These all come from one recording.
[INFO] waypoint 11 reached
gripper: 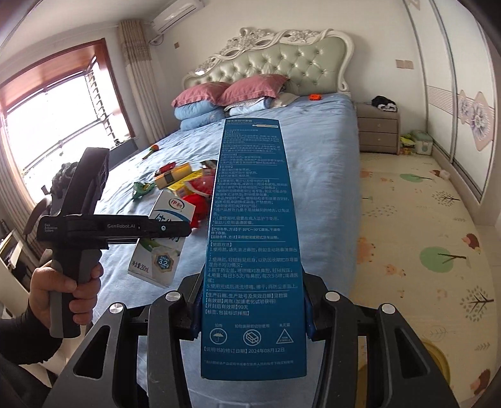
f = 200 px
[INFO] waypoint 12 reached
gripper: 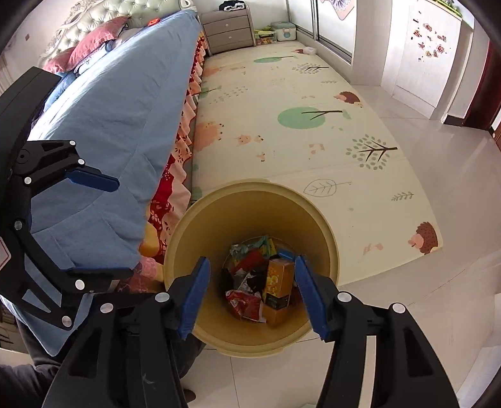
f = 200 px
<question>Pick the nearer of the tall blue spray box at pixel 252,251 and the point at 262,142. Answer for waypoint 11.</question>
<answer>The tall blue spray box at pixel 252,251.</answer>
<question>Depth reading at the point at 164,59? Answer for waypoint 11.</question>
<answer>2.108 m.</answer>
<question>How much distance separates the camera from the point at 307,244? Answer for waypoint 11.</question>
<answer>0.250 m.</answer>
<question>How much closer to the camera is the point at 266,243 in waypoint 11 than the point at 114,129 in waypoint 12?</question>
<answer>0.196 m.</answer>
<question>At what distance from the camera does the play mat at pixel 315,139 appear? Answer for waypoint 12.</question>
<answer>0.715 m.</answer>
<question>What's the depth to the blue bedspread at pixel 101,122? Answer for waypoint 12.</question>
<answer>0.254 m.</answer>
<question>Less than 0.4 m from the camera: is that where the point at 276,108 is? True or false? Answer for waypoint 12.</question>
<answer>False.</answer>
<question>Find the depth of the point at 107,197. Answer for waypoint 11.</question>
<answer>0.766 m.</answer>
